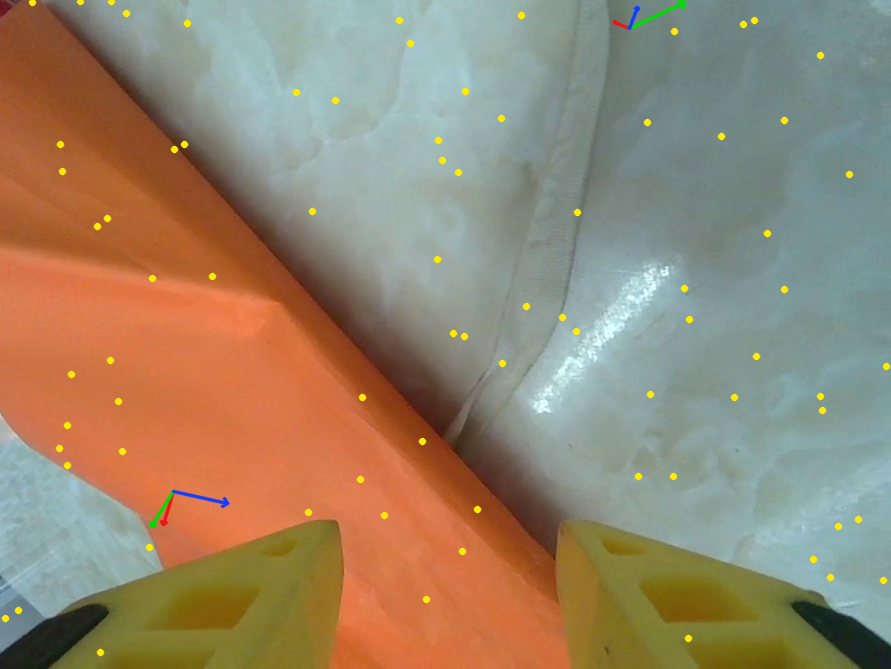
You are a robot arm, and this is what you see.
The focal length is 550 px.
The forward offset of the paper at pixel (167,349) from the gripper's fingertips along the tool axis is 3.5 inches.
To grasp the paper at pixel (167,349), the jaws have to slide left.
